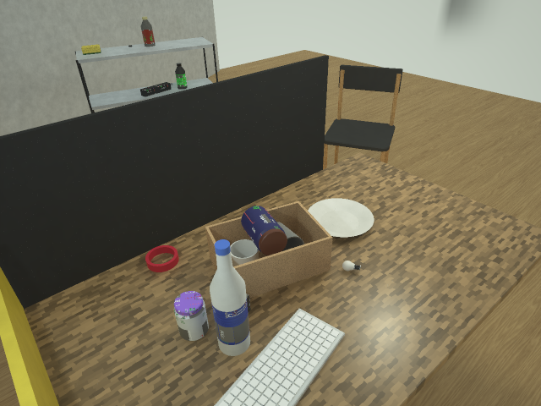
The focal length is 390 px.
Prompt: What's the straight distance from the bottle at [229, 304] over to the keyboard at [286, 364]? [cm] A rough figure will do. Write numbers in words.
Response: twenty centimetres

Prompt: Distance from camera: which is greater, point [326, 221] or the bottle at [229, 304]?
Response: point [326, 221]

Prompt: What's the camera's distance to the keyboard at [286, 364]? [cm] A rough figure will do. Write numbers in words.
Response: eighty-six centimetres

